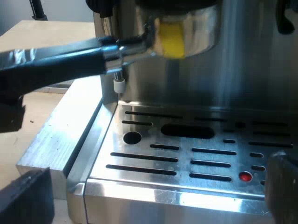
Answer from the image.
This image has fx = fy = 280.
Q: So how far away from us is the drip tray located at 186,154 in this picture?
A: 27.4 cm.
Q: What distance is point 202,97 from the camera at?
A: 31.7 cm.
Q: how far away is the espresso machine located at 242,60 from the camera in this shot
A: 28.4 cm.
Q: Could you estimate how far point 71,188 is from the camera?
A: 25.7 cm.
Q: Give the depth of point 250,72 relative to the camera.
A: 29.1 cm.
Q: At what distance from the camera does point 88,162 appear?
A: 27.4 cm.
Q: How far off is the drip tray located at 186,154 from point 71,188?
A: 11.1 cm.
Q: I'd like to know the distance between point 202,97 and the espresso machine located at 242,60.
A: 5.8 cm.
